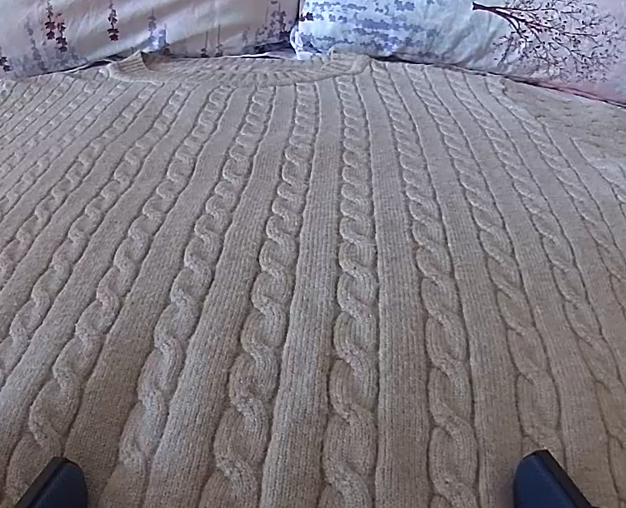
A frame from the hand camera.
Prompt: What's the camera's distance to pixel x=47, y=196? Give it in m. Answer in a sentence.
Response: The estimated depth of pixel x=47, y=196 from the camera is 0.195 m.

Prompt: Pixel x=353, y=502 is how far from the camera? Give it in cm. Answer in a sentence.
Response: Looking through the camera, pixel x=353, y=502 is about 9.3 cm away.

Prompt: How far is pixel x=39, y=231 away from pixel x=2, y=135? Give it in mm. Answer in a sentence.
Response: The straight-line distance between pixel x=39, y=231 and pixel x=2, y=135 is 144 mm.

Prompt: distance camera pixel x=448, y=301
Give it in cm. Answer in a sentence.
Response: The estimated depth of pixel x=448, y=301 from the camera is 14.4 cm.

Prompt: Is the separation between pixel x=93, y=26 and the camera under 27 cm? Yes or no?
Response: no

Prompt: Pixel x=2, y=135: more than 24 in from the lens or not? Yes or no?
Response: no

